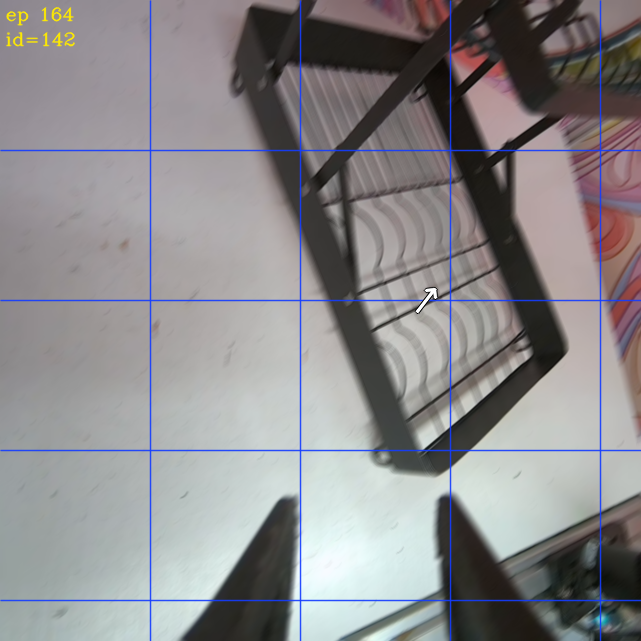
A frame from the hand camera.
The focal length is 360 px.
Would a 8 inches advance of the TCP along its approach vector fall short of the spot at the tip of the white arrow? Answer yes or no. yes
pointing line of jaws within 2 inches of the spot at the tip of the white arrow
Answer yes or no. no
